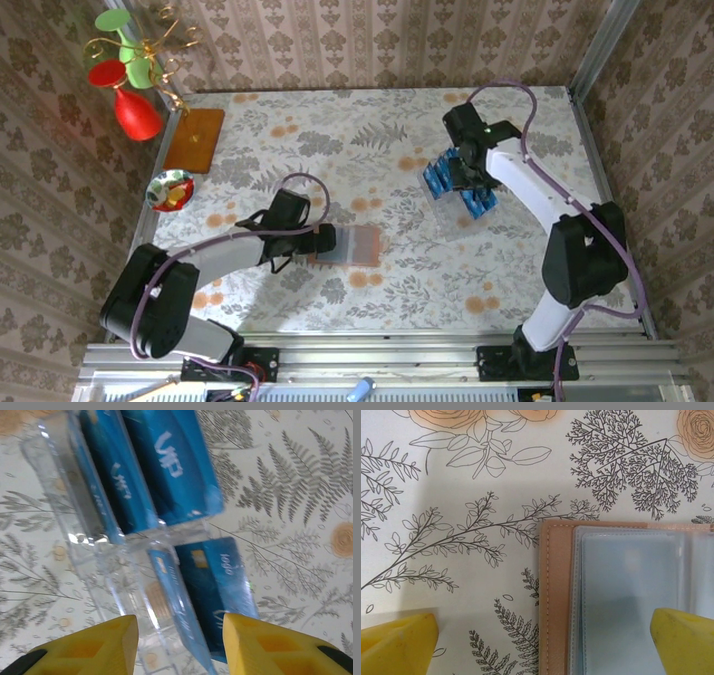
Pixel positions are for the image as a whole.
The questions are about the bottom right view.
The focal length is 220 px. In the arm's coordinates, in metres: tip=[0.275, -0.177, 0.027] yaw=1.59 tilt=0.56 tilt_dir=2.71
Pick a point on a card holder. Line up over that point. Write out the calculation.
Card holder: pixel (553, 598)
Where the gripper would land: (536, 613)
Gap right in the image ~ 0.009 m
Gap up in the image ~ 0.008 m
Image right, in the arm's axes = (cos(yaw), sin(yaw)) = (cos(1.59), sin(1.59)) = (-0.019, 1.000)
Image up, in the arm's axes = (-sin(yaw), cos(yaw)) = (-1.000, -0.019)
Move = gap right * image right + gap up * image up = 0.009 * (-0.019, 1.000) + 0.008 * (-1.000, -0.019) = (-0.008, 0.009) m
New position = tip + move = (0.275, -0.177) + (-0.008, 0.009) = (0.267, -0.168) m
Distance to move = sqrt((-0.008)**2 + 0.009**2) = 0.012 m
Lined up before moving (within 0.02 m)? 0.012 < 0.02, so yes
